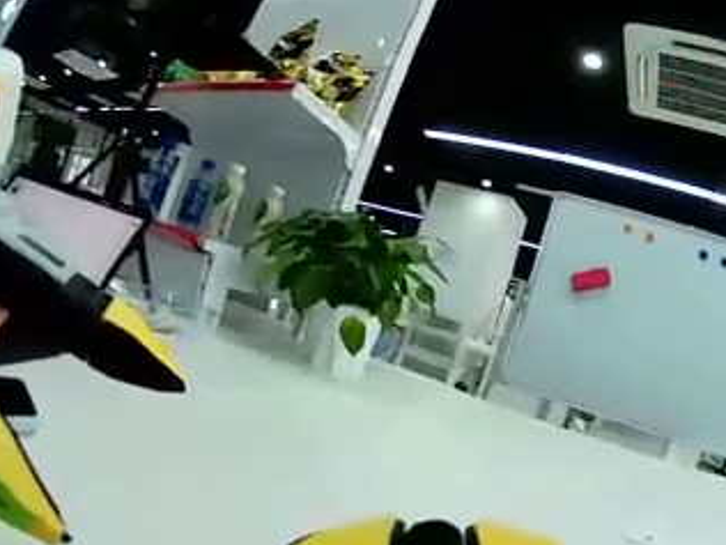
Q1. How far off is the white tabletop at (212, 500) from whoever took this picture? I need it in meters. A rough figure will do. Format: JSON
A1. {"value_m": 0.31}

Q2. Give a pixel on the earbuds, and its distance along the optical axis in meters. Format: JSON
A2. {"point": null, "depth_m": null}

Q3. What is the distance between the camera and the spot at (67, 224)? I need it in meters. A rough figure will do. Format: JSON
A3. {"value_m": 0.55}

